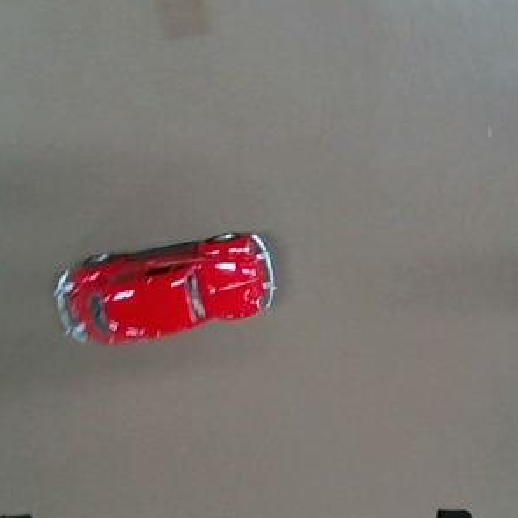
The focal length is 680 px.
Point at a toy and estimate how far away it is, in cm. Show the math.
Position in the image: (167, 289)
Opposite edges: (58, 309), (274, 272)
Apparent span = √((274 − 58)² + (309 − 272)²) = 219 px
Physical span ≈ 12.2 cm
Distance from the camera = focal length × physical span / apparent span = 680 × 12.2 / 219 = 37.9 cm
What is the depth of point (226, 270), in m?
0.363
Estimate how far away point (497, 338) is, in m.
0.411
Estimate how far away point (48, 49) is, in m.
0.343
